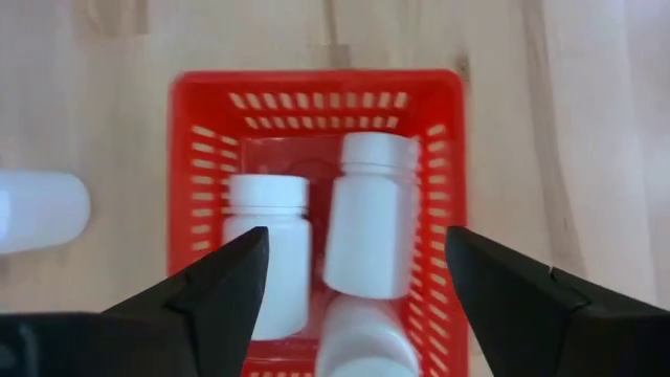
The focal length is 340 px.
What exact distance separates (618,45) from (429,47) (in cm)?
10.5

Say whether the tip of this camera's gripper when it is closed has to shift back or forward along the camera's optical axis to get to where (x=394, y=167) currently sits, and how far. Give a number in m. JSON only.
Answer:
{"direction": "forward", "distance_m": 0.039}

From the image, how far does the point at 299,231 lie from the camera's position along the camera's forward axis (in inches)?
6.04

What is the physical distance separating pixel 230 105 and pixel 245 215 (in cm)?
4.8

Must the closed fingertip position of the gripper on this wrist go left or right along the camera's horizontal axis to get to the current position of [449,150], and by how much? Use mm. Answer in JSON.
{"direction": "right", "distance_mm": 35}

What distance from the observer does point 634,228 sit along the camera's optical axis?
0.184 m

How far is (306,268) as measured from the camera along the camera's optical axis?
0.154 m

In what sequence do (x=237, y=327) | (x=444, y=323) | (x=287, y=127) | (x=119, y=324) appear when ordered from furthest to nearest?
(x=287, y=127)
(x=444, y=323)
(x=237, y=327)
(x=119, y=324)

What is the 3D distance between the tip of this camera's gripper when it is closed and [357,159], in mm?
51

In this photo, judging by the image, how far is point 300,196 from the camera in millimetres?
157

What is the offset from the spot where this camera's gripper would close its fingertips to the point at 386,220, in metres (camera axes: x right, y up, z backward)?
(0.013, 0.004, -0.037)

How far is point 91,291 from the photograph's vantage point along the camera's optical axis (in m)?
0.187

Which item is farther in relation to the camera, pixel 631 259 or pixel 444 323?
pixel 631 259

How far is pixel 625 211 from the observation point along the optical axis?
7.27 inches

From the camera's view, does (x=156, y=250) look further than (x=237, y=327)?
Yes

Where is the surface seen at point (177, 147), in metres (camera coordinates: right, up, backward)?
(-0.060, 0.015, -0.131)

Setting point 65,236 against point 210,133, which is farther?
point 65,236

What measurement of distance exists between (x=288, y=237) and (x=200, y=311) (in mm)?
90

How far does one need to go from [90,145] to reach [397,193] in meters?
0.171

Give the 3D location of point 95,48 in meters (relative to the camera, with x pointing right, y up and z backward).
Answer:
(-0.134, 0.077, -0.191)

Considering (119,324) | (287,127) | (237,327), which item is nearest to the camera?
(119,324)

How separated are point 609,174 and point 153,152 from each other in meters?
0.252

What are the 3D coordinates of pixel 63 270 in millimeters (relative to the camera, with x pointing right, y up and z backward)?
(-150, -47, -187)

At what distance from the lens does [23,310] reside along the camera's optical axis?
18.7cm

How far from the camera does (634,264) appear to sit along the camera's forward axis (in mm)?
184

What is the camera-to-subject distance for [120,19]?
0.191 meters

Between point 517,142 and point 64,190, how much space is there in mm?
240
